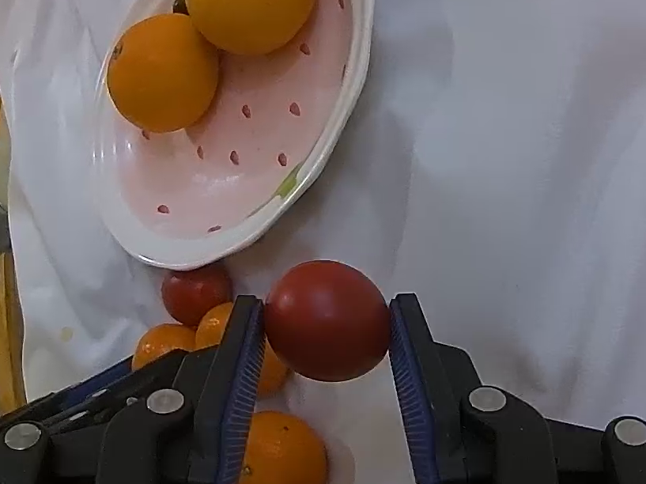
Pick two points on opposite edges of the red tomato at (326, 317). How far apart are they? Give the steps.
Actual size ≈ 3.1 cm
Endpoints: (326, 260), (326, 380)
Size in the image = 380 − 260 = 120 px
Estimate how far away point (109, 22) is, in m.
0.322
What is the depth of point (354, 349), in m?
0.112
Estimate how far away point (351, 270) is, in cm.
12.2
